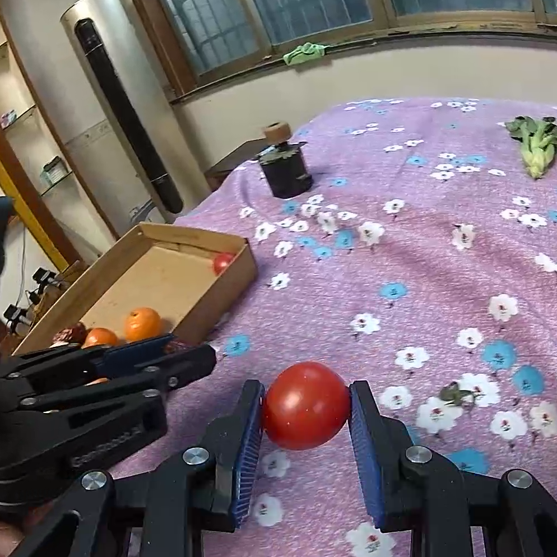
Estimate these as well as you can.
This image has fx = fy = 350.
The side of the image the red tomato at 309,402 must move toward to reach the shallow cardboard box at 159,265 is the left.
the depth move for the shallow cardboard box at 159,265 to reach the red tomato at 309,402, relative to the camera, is closer
